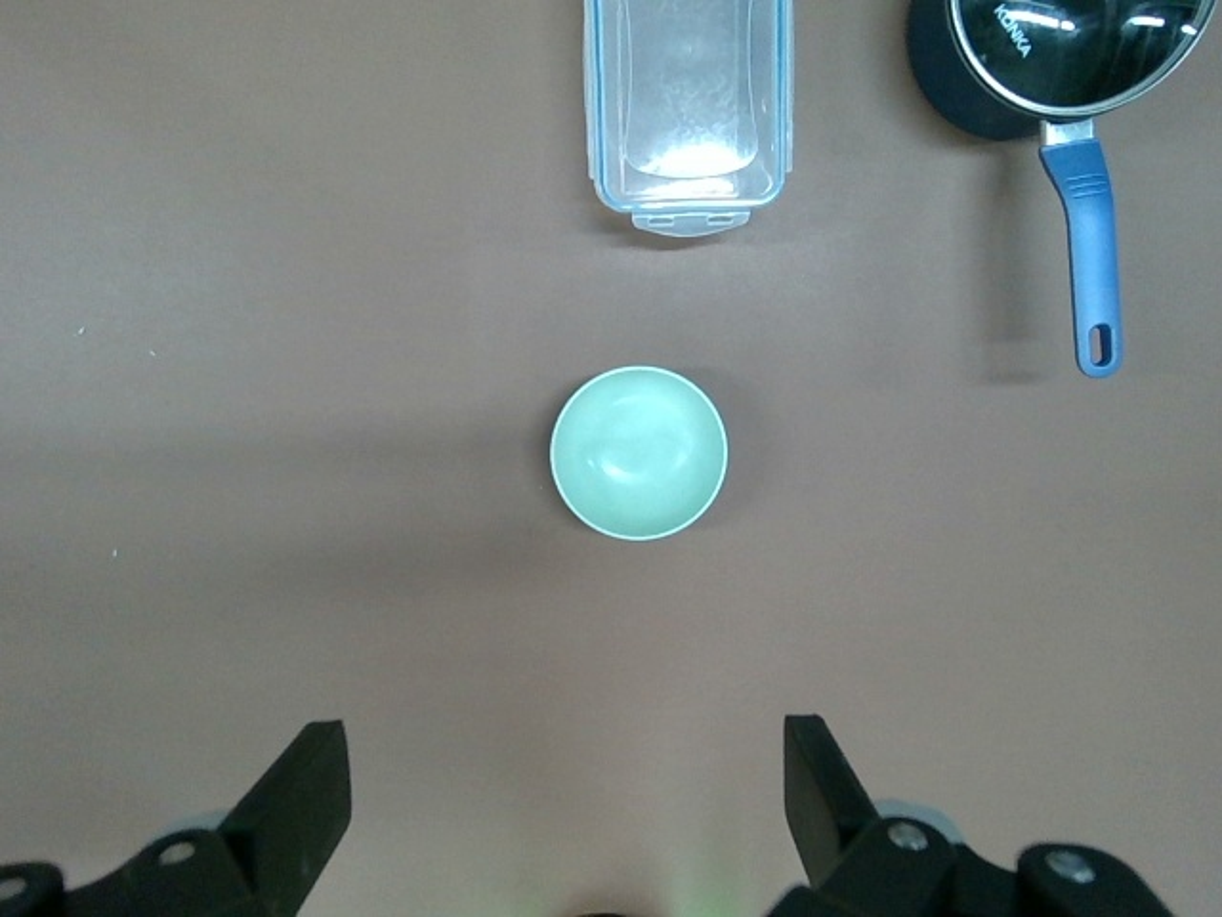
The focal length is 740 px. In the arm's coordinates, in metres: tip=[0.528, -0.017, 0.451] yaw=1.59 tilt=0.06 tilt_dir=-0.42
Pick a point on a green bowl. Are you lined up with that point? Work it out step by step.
Green bowl: at (638, 438)
Where the gripper would land: (611, 440)
Error right in the image ≈ 0.022 m
Error up in the image ≈ 0.002 m
Image right, in the arm's axes = (cos(yaw), sin(yaw)) = (cos(1.59), sin(1.59)) = (-0.019, 1.000)
Image up, in the arm's axes = (-sin(yaw), cos(yaw)) = (-1.000, -0.019)
Move = error right × image right + error up × image up = 0.022 × (-0.019, 1.000) + 0.002 × (-1.000, -0.019) = (-0.002, 0.022) m
New position = tip + move = (0.528, -0.017) + (-0.002, 0.022) = (0.526, 0.005) m
Length of the move = √((-0.002)² + 0.022²) = 0.022 m
Lined up (within 0.02 m)? 0.022 ≥ 0.02, so no
